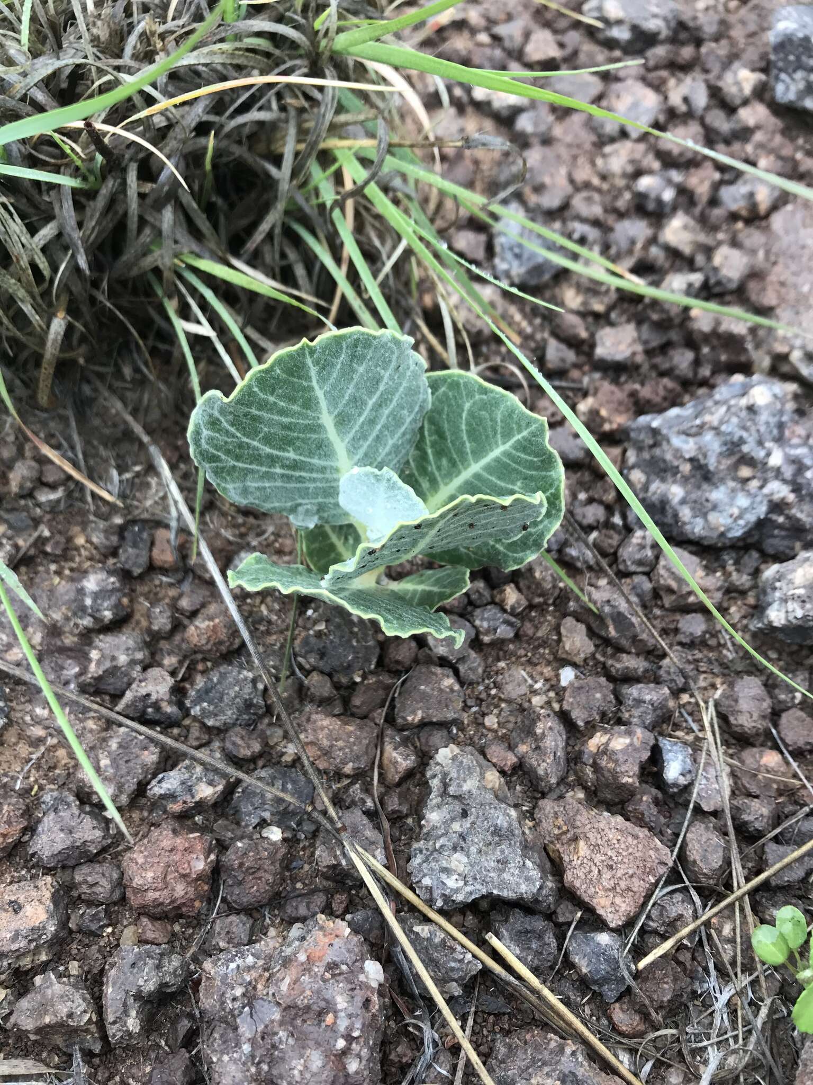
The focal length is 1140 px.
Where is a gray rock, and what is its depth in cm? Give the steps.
Pixel: (471, 837)
Opposite edges: (450, 746), (485, 895)
Span in the image = √((485 − 450)² + (895 − 746)²) = 153 px
Physical span ≈ 4.0 cm
Distance from the camera = focal length × physical span / span in the image = 1140 × 4.0 / 153 = 29.8 cm
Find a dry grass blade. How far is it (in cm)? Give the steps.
Pixel: (258, 83)
Opposite edges: (124, 123), (395, 88)
Span in the image = √((395 − 124)² + (123 − 88)²) = 273 px
Physical span ≈ 7.4 cm
Distance from the camera = focal length × physical span / span in the image = 1140 × 7.4 / 273 = 30.9 cm
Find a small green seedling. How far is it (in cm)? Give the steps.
Pixel: (380, 474)
Opposite edges: (192, 416), (556, 526)
Span in the image = √((556 − 192)² + (526 − 416)²) = 380 px
Physical span ≈ 10.1 cm
Distance from the camera = focal length × physical span / span in the image = 1140 × 10.1 / 380 = 30.3 cm
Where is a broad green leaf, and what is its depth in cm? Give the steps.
Pixel: (312, 423)
Opposite edges: (208, 478), (425, 367)
Span in the image = √((425 − 208)² + (478 − 367)²) = 244 px
Physical span ≈ 6.4 cm
Distance from the camera = focal length × physical span / span in the image = 1140 × 6.4 / 244 = 29.9 cm
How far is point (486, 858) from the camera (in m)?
0.289
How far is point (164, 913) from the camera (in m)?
0.287
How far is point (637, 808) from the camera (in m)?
0.304
